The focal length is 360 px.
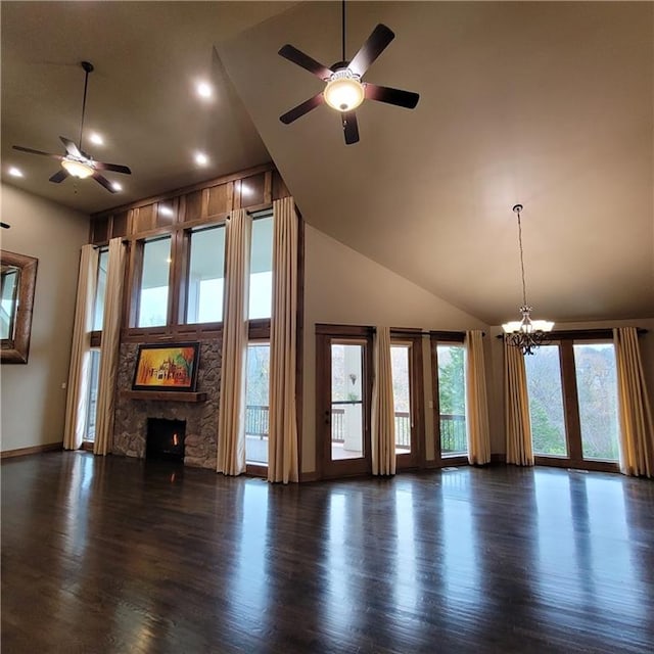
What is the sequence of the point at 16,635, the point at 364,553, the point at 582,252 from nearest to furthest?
the point at 16,635
the point at 364,553
the point at 582,252

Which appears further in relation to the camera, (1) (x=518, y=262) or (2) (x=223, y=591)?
(1) (x=518, y=262)

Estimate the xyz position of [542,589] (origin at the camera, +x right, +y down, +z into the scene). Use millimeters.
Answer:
(1626, 1982, 2701)

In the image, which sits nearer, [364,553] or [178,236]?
[364,553]

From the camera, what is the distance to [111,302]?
7.50m

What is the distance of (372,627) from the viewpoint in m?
2.26

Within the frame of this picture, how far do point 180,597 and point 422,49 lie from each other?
4.95 m

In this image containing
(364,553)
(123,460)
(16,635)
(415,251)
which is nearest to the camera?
(16,635)

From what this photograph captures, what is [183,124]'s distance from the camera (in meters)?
5.25

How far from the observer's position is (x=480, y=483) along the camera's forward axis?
534cm

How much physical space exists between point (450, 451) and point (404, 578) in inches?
156

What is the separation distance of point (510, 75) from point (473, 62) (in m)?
0.35

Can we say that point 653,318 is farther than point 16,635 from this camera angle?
Yes

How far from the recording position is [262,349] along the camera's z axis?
20.3ft

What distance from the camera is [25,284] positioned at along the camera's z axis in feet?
23.7

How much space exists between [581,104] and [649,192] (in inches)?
53.2

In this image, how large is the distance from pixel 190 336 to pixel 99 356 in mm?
2724

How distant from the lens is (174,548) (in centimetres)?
332

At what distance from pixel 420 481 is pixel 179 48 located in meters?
6.44

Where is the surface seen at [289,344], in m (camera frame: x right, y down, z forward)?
(-0.58, 0.28, 5.57)

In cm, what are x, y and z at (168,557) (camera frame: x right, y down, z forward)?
(-140, 203, 315)

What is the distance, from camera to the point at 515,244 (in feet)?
16.0

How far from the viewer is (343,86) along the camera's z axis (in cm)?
270
